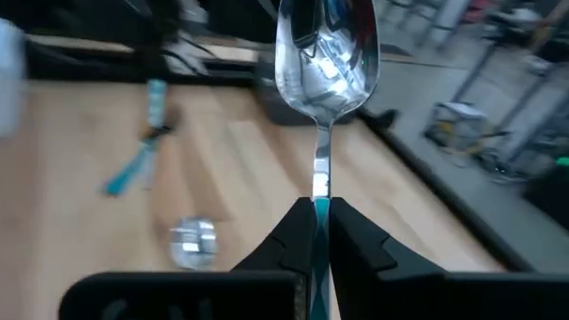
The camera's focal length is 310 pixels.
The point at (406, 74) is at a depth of 3.808 m.
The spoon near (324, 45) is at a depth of 0.125 m.
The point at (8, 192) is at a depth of 0.289 m.
